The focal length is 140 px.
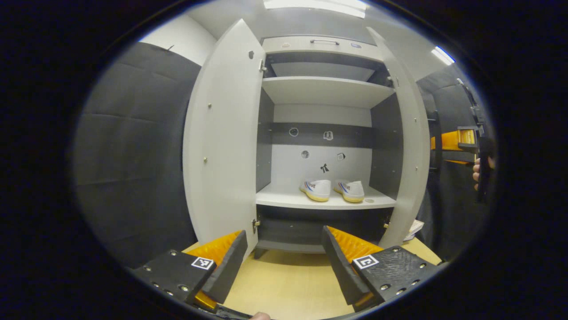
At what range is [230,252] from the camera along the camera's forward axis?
0.085m

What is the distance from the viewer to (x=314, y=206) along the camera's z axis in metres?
0.416

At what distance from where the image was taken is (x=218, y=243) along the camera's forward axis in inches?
3.69

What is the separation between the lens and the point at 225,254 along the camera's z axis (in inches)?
3.19
